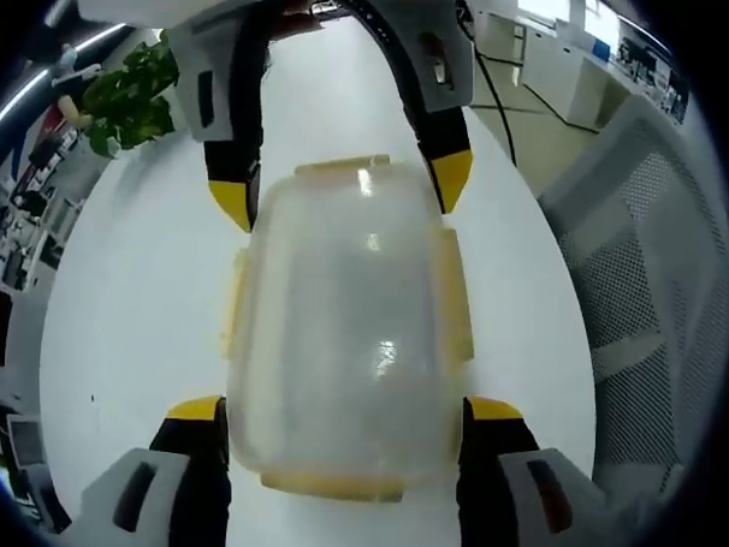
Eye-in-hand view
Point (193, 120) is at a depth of 7.6 cm.
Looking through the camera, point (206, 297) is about 20.4 cm away.
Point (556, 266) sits 16.8 cm from the camera.
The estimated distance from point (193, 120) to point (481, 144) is 26.9 cm.
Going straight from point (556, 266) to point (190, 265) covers 34.8 cm.
